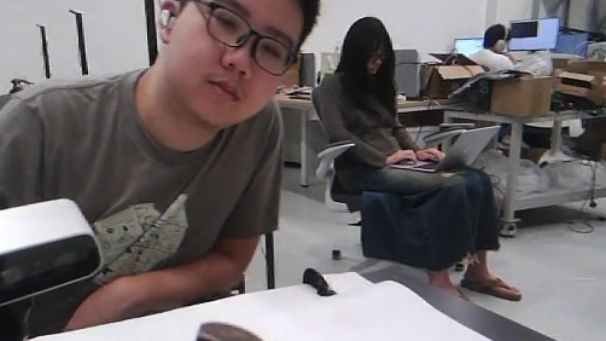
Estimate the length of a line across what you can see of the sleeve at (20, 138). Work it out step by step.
Real size ~ 9.7 cm
Endpoints: (2, 187), (32, 109)
Size in pixels = sqrt((32 - 2)**2 + (187 - 109)**2) = 84 px
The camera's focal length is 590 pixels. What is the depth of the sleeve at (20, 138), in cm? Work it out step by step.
Distance = focal length * real size / size in pixels = 590 * 9.7 / 84 = 68.1 cm
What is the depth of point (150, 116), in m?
0.72
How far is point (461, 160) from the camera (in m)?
2.31
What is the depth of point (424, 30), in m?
4.68
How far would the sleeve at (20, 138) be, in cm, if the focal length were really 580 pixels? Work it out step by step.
Distance = focal length * real size / size in pixels = 580 * 9.7 / 84 = 67.0 cm
